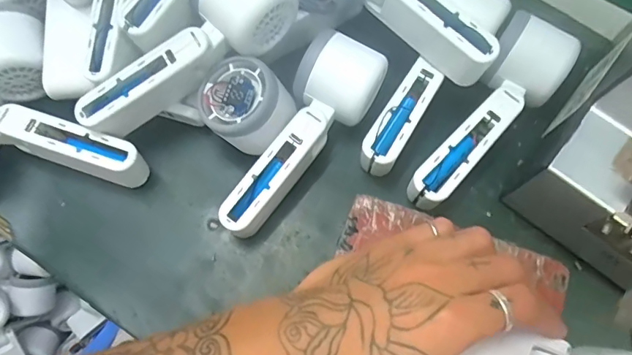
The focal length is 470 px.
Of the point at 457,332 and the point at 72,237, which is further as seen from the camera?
the point at 72,237

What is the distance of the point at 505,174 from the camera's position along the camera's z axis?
1.205 feet

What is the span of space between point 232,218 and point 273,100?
83 millimetres

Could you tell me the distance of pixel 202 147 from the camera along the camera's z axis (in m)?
0.37

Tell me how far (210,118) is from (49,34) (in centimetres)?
14.0

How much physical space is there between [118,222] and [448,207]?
0.815 ft

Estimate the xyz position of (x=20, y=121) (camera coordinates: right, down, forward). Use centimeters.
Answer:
(-20.2, -3.8, 32.3)

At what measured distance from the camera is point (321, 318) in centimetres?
24.6

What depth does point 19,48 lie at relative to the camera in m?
0.35

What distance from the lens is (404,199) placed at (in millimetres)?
356

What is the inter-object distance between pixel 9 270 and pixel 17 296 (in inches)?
1.69

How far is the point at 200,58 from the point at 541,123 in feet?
0.88

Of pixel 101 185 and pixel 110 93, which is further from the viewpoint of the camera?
pixel 101 185

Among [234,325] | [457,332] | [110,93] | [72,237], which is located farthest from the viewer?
[72,237]

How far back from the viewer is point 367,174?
1.195ft

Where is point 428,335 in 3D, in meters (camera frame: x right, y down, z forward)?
(0.054, 0.076, 0.226)

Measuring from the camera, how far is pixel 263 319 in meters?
0.26

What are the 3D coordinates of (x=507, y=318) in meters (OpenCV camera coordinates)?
(0.095, 0.070, 0.234)

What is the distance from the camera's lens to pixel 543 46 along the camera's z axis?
1.107 ft

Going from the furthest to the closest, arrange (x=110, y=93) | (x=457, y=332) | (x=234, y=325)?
(x=110, y=93) > (x=234, y=325) > (x=457, y=332)

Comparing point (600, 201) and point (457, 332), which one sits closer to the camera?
point (457, 332)

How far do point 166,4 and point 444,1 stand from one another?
0.604 ft

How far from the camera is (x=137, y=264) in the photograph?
34.7cm
